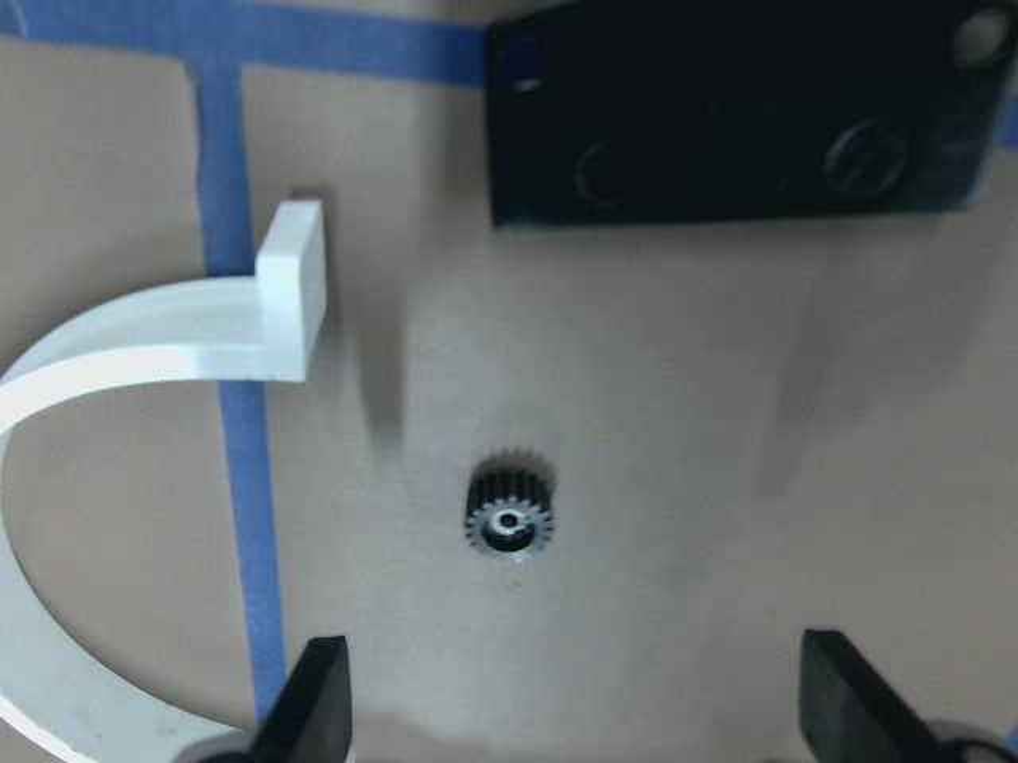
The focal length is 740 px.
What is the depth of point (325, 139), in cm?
13.5
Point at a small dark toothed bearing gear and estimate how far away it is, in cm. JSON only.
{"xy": [511, 525], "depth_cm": 17.7}
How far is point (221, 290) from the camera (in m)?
0.145
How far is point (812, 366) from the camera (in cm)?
16.4
